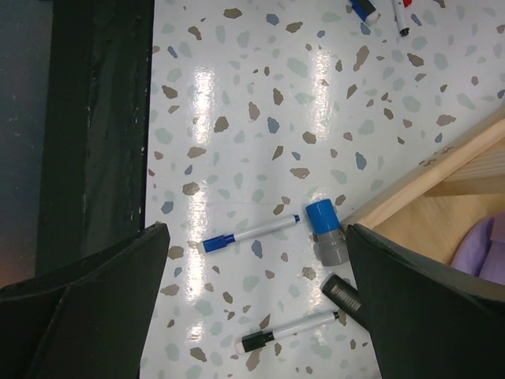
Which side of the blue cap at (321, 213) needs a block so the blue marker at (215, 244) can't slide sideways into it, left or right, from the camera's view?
left
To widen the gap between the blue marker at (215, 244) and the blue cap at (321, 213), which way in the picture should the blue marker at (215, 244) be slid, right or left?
left
